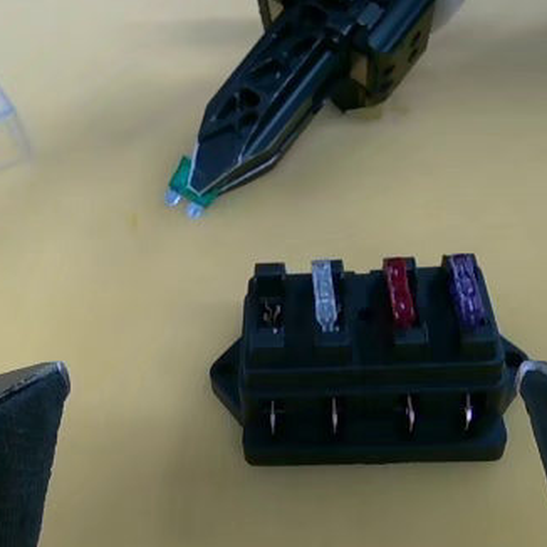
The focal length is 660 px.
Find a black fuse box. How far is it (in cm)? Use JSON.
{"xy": [378, 388], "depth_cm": 15.0}
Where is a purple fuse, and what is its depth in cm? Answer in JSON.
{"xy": [468, 301], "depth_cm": 15.1}
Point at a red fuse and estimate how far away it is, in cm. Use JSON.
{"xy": [405, 312], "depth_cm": 15.0}
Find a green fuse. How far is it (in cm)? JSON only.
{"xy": [182, 190], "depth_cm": 23.2}
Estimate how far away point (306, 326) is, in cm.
15.7
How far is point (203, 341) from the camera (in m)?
0.193
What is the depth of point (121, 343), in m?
0.194
